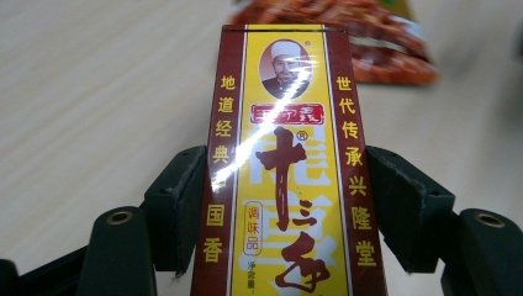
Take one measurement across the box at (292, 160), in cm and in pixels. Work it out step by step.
Real size ≈ 5.4 cm
Edge pixels: (207, 160), (365, 160)
Apparent size = 365 − 207 = 158 px
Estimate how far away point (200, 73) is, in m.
0.201
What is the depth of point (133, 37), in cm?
21.7
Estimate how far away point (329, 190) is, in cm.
8.7
